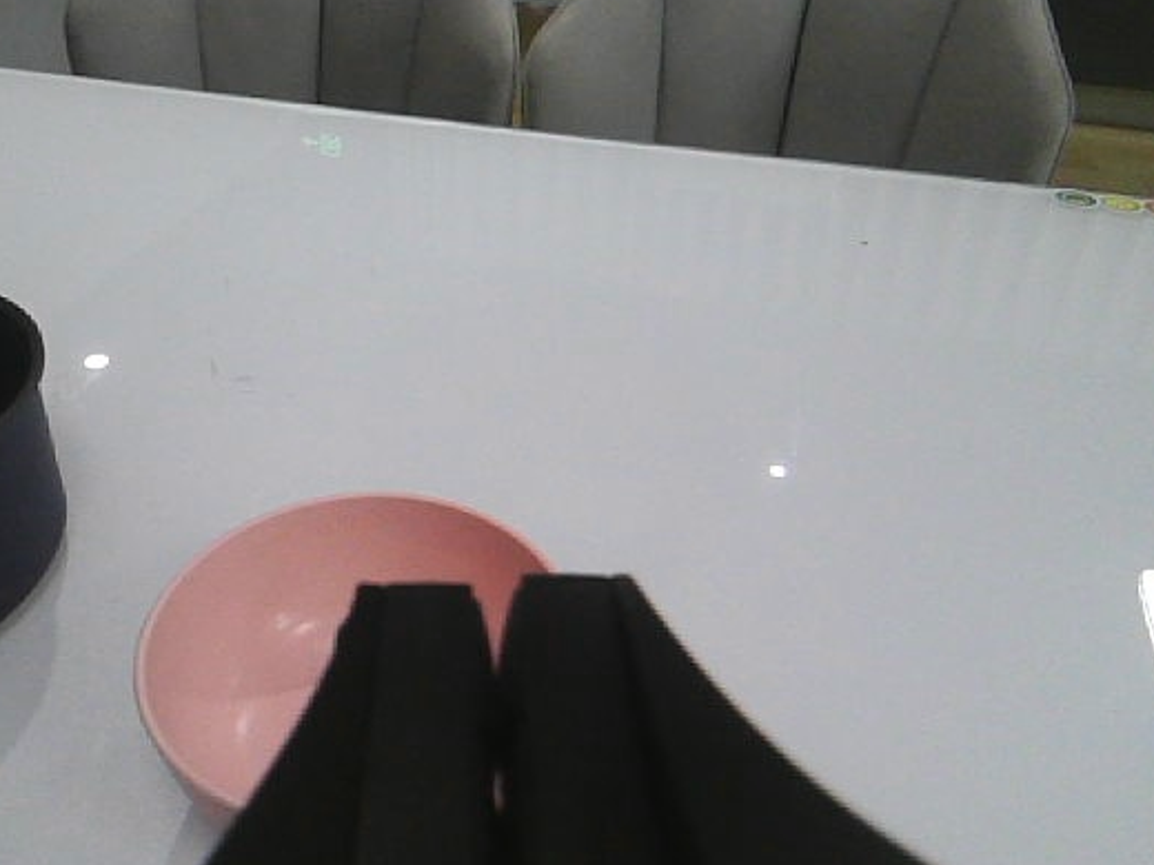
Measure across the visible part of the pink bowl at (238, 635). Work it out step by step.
Physical span ≈ 13.0 cm
Edge pixels: (146, 725), (483, 514)
Span in pixels = √((483 − 146)² + (725 − 514)²) = 398 px
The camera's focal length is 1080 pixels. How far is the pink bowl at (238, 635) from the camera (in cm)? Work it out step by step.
Depth = focal length × physical span ÷ span in pixels = 1080 × 13.0 ÷ 398 = 35.3 cm
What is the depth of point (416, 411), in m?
0.54
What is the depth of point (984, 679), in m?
0.39
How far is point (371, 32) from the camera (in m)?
1.10
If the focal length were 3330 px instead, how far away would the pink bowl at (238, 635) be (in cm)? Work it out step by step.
Depth = focal length × physical span ÷ span in pixels = 3330 × 13.0 ÷ 398 = 108.8 cm
